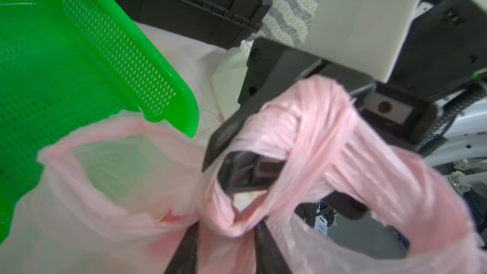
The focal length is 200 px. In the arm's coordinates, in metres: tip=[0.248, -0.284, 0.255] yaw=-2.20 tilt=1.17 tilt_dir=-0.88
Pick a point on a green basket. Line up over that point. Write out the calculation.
Green basket: at (54, 62)
Going straight down, the gripper lands at: (134, 257)
Offset right in the image ≈ -0.185 m
Offset up in the image ≈ 0.235 m
Image right, in the arm's axes = (cos(yaw), sin(yaw)) = (cos(-2.20), sin(-2.20)) = (-0.589, -0.808)
Image up, in the arm's axes = (-sin(yaw), cos(yaw)) = (0.808, -0.589)
Move = offset right × image right + offset up × image up = -0.185 × (-0.589, -0.808) + 0.235 × (0.808, -0.589) = (0.299, 0.011) m
Goal = tip + move = (0.248, -0.284) + (0.299, 0.011) = (0.547, -0.273) m
Length of the move = √(0.299² + 0.011²) = 0.299 m
Lined up already (within 0.02 m)? 0.299 ≥ 0.02, so no
